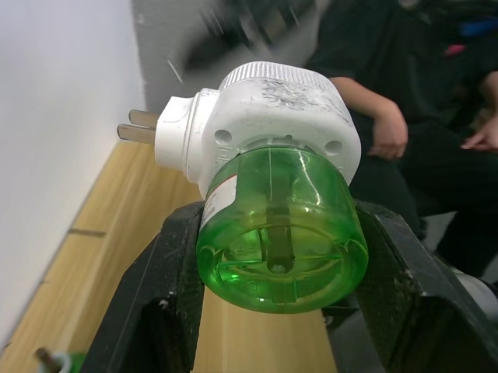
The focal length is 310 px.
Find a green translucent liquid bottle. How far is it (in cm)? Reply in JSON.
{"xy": [282, 246], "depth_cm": 7.0}
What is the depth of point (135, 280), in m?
0.06
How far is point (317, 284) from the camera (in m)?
0.08
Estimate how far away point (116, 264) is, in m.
0.34
